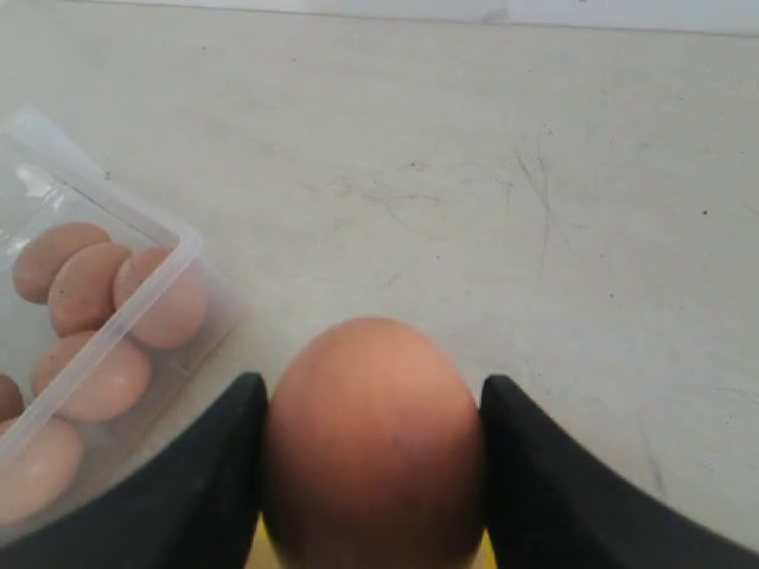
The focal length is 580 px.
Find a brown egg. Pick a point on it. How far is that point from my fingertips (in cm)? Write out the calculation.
Where the fingertips would meet: pixel (375, 415), depth ≈ 12.0 cm
Brown egg: pixel (375, 453), depth ≈ 9.6 cm
Ahead = object depth − fingertip depth = 9.6 − 12.0 = -2.4 cm
Right of the fingertips ≈ 0.0 cm
Down from the fingertips ≈ 0.0 cm
Distance = √(ahead² + right² + down²) = √((-2.4)² + 0.0² + 0.0²) = 2.4 cm
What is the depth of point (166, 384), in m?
0.284
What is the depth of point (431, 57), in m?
0.376
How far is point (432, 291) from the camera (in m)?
0.267
